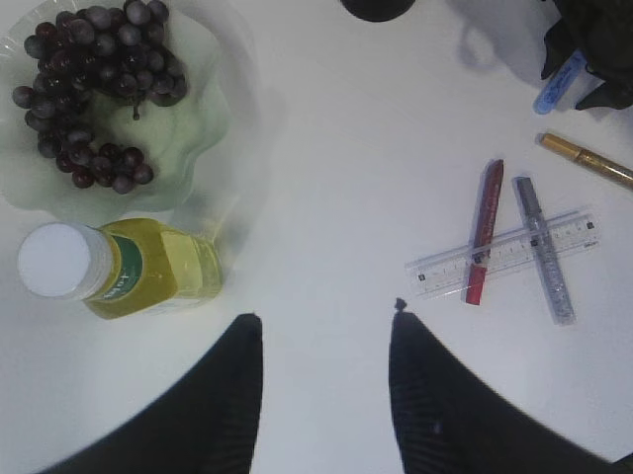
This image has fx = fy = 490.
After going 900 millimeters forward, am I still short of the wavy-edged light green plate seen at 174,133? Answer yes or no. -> No.
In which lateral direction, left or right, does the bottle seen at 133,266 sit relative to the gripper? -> Left.
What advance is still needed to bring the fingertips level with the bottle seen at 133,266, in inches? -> 6.2 inches.
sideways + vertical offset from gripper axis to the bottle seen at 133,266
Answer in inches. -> 4.4 inches to the left, then 2.2 inches down.
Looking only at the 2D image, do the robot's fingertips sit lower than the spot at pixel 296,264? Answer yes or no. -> Yes.
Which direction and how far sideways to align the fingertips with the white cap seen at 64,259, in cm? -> 12.9 centimeters to the left.
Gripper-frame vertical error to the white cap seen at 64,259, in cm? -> 3.3 centimeters down.
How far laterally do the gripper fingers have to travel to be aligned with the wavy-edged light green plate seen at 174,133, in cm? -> 14.1 centimeters to the left.
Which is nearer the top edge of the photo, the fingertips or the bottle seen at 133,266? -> The bottle seen at 133,266.
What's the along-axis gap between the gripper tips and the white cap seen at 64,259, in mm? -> 120 millimeters.
